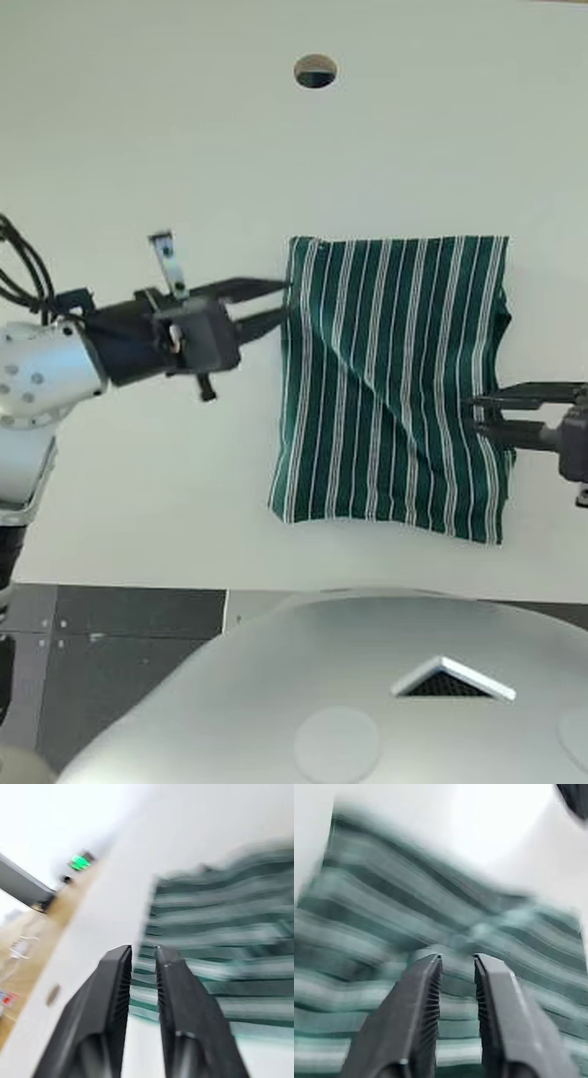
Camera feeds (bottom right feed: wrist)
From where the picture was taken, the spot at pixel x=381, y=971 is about 16.2 centimeters away.
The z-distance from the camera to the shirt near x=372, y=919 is 17.6 centimeters.
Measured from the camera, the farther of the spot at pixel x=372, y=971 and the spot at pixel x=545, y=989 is the spot at pixel x=545, y=989.
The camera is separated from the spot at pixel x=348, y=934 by 16.2 centimeters.
